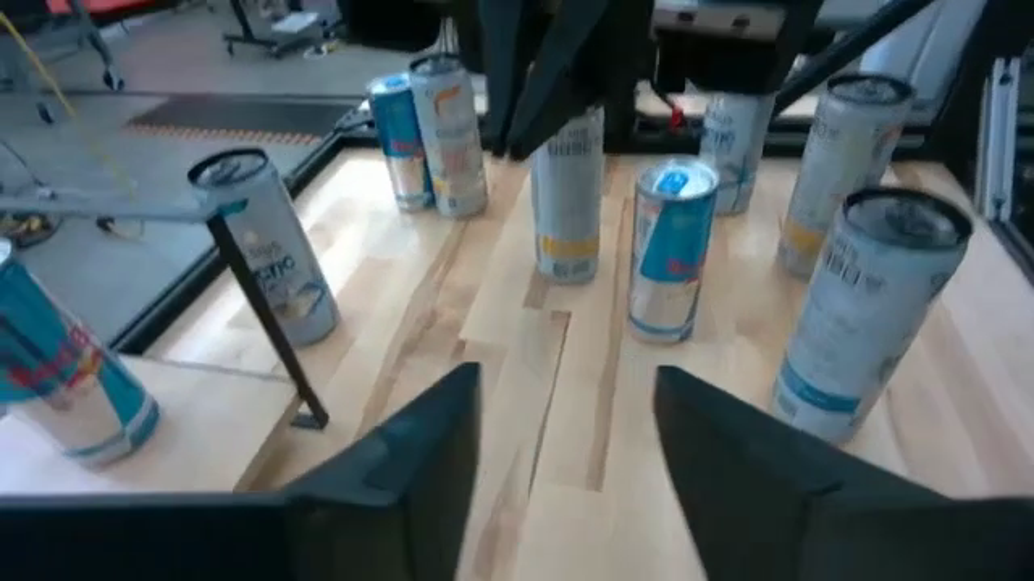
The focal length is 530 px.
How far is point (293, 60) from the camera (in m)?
3.761
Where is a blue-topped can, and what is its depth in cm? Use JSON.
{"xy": [676, 184], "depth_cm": 33.2}
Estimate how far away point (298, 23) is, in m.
4.009
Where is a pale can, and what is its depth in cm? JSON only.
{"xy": [899, 234], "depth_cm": 24.1}
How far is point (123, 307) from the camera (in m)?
1.873
